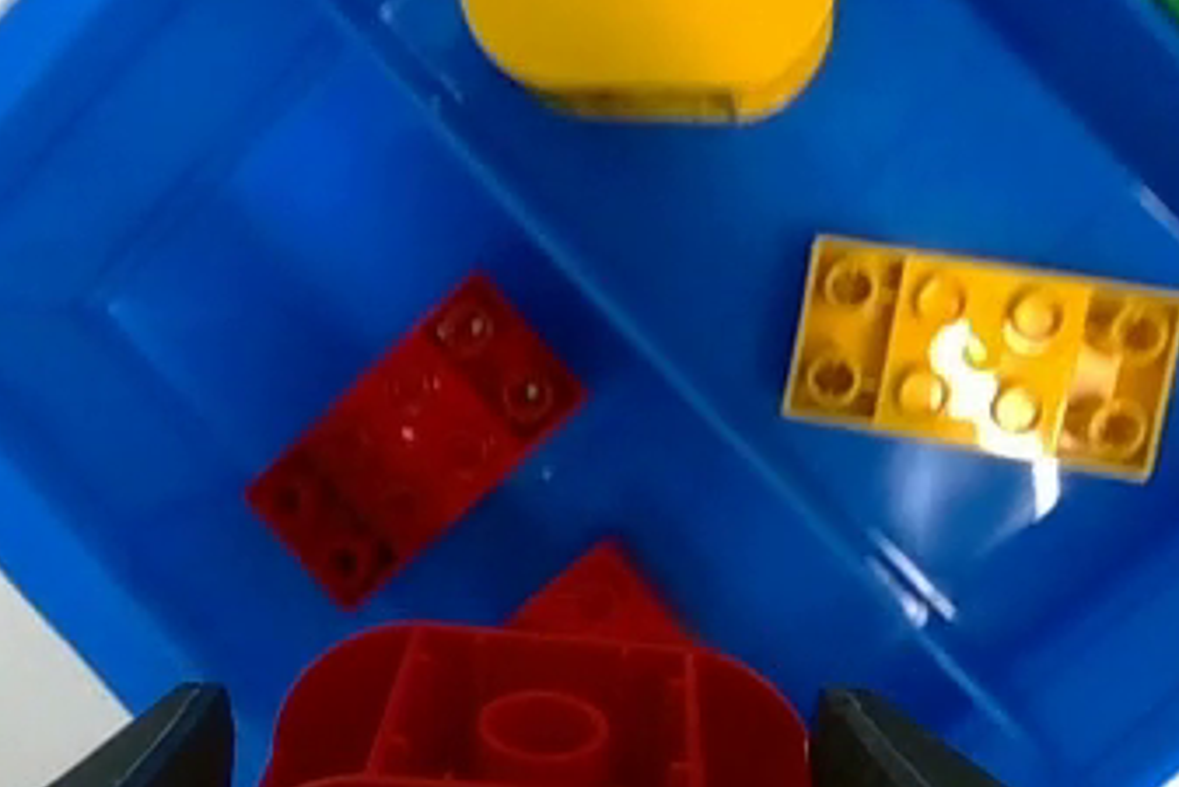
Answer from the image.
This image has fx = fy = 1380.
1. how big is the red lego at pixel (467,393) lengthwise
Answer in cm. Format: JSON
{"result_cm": 6.2}
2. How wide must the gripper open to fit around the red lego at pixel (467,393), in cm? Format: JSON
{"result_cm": 3.1}
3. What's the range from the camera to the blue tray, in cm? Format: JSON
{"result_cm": 26.3}
